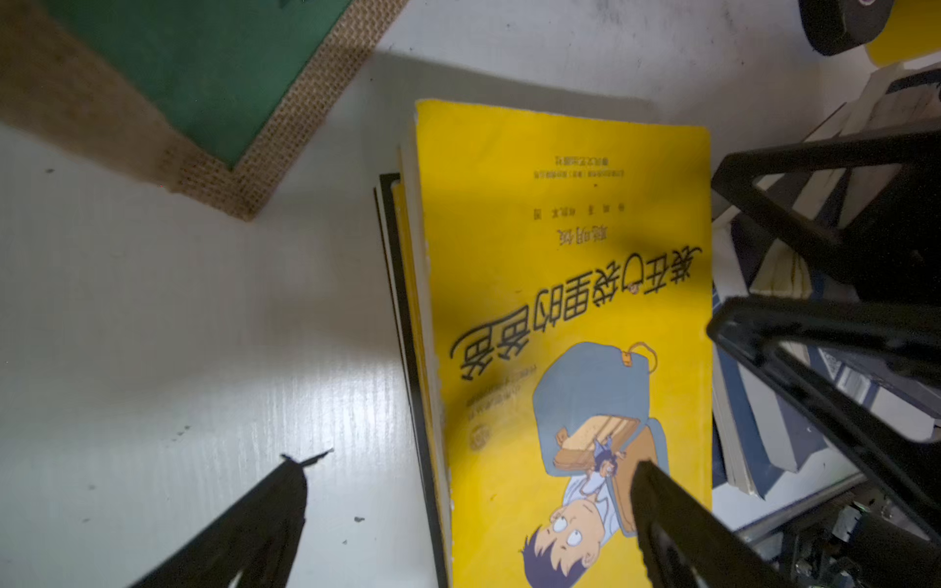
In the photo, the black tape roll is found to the right of the gripper.
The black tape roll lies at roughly 223 mm from the camera.
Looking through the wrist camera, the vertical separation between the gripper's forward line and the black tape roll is 141 mm up.
